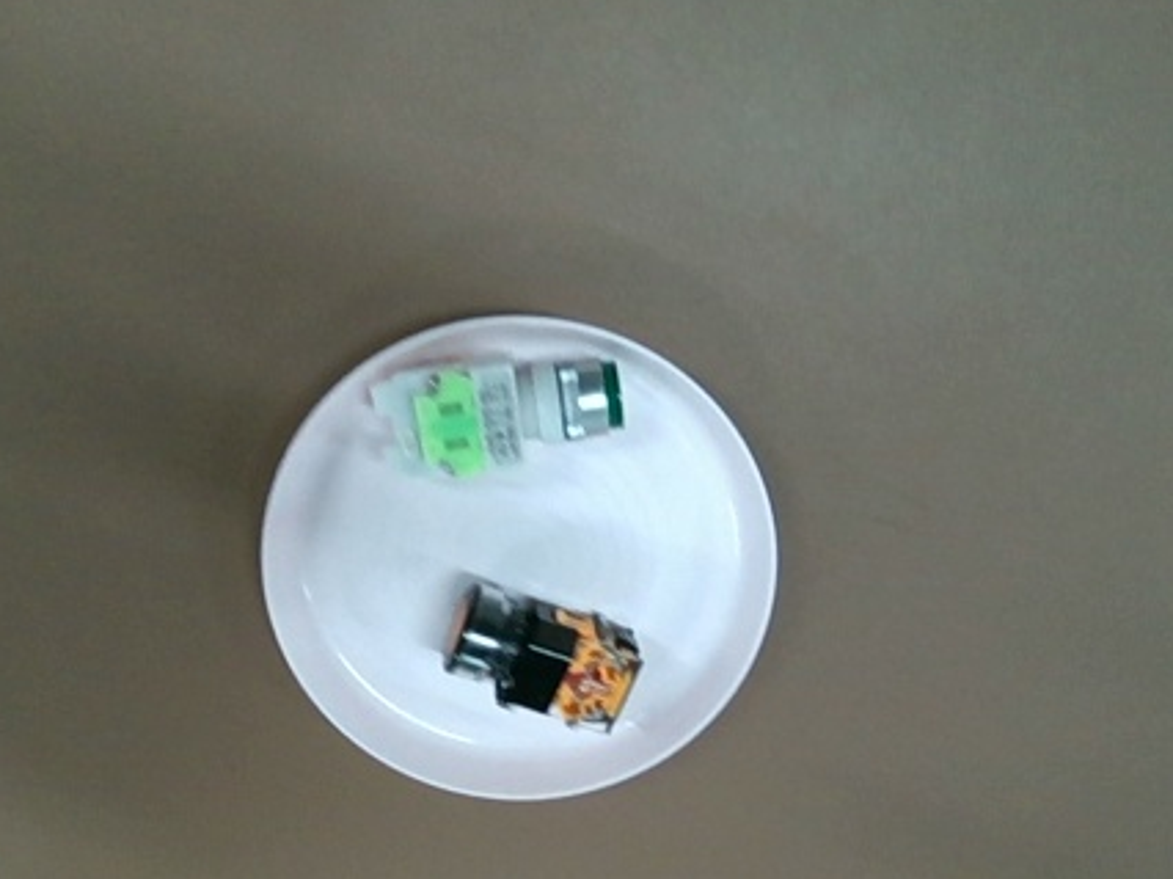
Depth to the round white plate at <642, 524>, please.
Approx. 15.4 inches.
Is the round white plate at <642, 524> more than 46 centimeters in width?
No.
